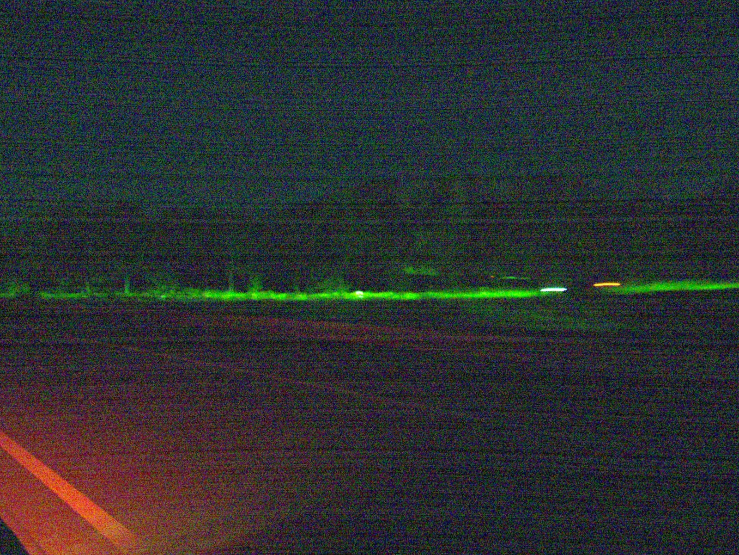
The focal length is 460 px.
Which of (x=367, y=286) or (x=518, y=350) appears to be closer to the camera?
(x=518, y=350)

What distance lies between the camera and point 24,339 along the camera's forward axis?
39.8 ft

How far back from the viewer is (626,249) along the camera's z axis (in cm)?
4533

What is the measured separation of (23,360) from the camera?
28.1ft

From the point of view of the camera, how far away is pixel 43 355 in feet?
30.4

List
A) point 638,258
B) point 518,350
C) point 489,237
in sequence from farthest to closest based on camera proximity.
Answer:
point 489,237
point 638,258
point 518,350

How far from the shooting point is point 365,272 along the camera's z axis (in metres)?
58.7

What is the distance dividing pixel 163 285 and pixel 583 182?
7158cm

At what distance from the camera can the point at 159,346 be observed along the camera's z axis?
1039cm

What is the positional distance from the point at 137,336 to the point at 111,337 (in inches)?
43.7

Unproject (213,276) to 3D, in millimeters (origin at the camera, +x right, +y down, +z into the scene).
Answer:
(-25715, -201, 74195)

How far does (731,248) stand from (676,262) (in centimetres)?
4624

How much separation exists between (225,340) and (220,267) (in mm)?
56728

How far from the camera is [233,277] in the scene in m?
61.8

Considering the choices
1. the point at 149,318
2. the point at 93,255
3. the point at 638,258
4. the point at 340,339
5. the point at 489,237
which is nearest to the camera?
the point at 340,339

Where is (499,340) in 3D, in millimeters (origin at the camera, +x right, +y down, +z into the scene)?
(1641, 773, 5972)

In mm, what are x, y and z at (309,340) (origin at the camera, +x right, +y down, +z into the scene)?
(-1231, 1231, 9238)

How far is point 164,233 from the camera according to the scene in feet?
248

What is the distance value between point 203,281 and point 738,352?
75.1 meters

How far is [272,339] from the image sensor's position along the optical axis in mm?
10174

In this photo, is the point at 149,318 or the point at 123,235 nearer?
the point at 149,318

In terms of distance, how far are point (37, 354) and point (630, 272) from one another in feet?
156

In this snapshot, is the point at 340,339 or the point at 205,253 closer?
the point at 340,339
